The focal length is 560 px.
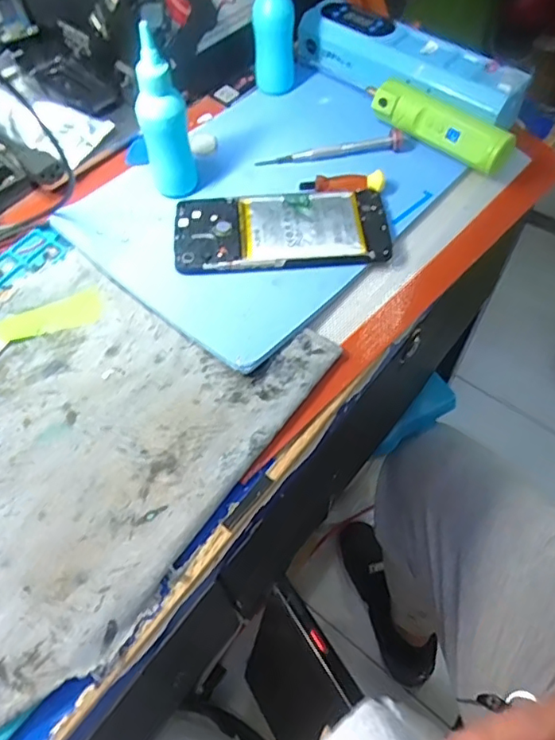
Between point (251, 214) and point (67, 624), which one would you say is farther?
point (251, 214)

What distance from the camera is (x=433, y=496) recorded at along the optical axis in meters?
0.57

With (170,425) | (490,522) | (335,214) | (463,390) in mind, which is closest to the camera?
(170,425)

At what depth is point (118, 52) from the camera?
47.5cm

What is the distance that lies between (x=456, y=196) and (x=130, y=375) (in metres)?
0.29

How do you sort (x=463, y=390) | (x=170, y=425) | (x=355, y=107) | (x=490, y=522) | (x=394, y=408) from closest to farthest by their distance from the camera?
(x=170, y=425), (x=355, y=107), (x=490, y=522), (x=394, y=408), (x=463, y=390)

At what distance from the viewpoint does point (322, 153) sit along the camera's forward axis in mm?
466

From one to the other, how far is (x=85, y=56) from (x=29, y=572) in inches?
18.09

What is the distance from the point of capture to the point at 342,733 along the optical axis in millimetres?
214

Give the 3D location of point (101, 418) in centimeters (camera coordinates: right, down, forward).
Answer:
(-11.3, 3.1, 35.9)

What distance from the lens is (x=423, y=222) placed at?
0.44 m

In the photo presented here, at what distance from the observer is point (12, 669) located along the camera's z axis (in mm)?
284

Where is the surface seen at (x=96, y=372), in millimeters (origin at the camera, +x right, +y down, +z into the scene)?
(-122, 2, 377)

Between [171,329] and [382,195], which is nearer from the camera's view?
[171,329]

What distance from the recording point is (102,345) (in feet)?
1.27

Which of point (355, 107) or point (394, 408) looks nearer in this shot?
point (355, 107)

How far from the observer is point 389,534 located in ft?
2.13

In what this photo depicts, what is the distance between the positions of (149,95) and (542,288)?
4.310 feet

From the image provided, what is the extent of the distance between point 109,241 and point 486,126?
1.018 ft

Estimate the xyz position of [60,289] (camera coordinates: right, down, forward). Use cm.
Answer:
(-15.8, -5.9, 40.6)

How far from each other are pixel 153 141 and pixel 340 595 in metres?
0.90

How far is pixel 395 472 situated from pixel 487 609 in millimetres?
165

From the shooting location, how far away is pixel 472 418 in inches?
50.38
